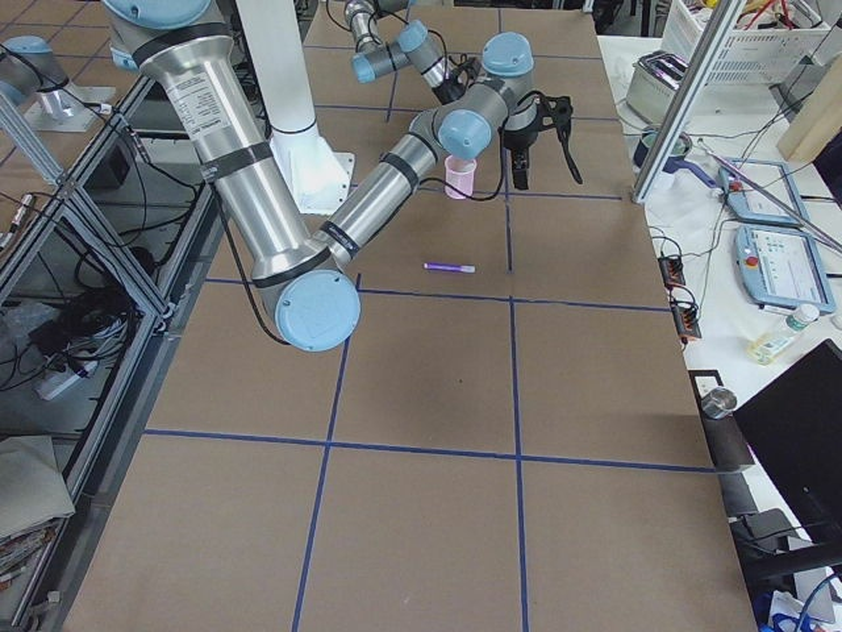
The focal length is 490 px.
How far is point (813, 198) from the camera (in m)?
1.61
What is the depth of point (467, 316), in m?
1.21
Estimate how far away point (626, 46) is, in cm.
216.8
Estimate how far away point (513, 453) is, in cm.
101.0
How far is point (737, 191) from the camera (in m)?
1.57
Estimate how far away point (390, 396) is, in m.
1.09
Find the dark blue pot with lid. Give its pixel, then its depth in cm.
(676, 161), 162.9 cm
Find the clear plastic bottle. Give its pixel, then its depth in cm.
(762, 350), 122.3 cm
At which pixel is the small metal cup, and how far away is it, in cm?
(718, 403), 108.9 cm
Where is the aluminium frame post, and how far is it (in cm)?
(690, 98), 115.5 cm
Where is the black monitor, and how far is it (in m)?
(793, 425), 0.857 m
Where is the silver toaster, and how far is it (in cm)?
(657, 77), 174.0 cm
